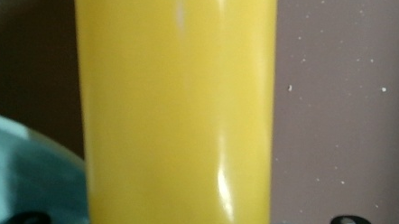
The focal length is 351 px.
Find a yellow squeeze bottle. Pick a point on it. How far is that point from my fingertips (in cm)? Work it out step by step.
Where the fingertips would meet: at (198, 205), depth ≈ 16.4 cm
Yellow squeeze bottle: at (175, 86), depth ≈ 7.4 cm
Ahead = object depth − fingertip depth = 7.4 − 16.4 = -9.0 cm
Right of the fingertips ≈ 0.1 cm
Down from the fingertips ≈ -5.8 cm
Total distance = √(ahead² + right² + down²) = √((-9.0)² + 0.1² + (-5.8)²) = 10.7 cm
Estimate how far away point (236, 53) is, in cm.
7.9
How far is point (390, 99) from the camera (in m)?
0.305
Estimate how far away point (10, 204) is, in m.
0.106
